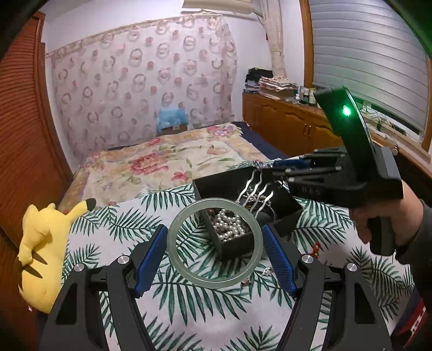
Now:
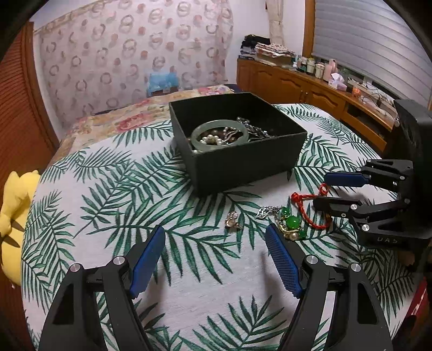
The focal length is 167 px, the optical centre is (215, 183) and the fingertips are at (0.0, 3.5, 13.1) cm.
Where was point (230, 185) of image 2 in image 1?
[244, 252]
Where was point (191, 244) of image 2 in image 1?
[218, 295]
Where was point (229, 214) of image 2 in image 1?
[243, 274]
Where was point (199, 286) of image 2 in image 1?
[224, 321]
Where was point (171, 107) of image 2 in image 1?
[193, 182]
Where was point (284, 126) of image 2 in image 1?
[286, 201]
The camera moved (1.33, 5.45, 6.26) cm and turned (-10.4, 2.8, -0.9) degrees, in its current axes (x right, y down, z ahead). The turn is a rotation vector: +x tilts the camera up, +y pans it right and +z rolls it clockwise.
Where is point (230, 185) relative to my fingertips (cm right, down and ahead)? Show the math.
Same point in image 1: (244, 252)
Lens distortion: too large to triangulate
Depth by eye ≈ 17.0 cm
Right of the camera = (x - centre x) · depth / focal length = (230 - 215) · 17.0 / 167 = 1.5 cm
Down from the camera = (y - centre y) · depth / focal length = (185 - 183) · 17.0 / 167 = 0.2 cm
Offset = (right, down, depth) - fingertips = (1.5, 0.2, 17.0) - (0.0, 3.5, 13.1) = (1.5, -3.3, 3.9) cm
If I closed now, would that point be between the fingertips? no
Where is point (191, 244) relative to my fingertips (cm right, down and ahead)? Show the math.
Same point in image 1: (218, 295)
Lens distortion: large, but it mostly cancels out here
With the camera's turn undone = (218, 295) rotated by (10.4, -2.8, 0.9) degrees = (209, 255)
Shift in x = 209 - 191 = 18 px
Pixels from centre = 209 - 215 = -6 px
Depth = (focal length · move right - pixels from centre · move ahead) / shift = (167 · 1.33 - (-6) · 6.26) / 18 = (222.11 - (-37.56)) / 18 = 259.67 / 18 = 14.4 cm
Right of the camera ≈ -2.3 cm
Down from the camera ≈ 5.5 cm
Offset = (right, down, depth) - fingertips = (-2.3, 5.5, 14.4) - (0.0, 3.5, 13.1) = (-2.3, 2.0, 1.3) cm
If I closed now, would that point be between the fingertips? no
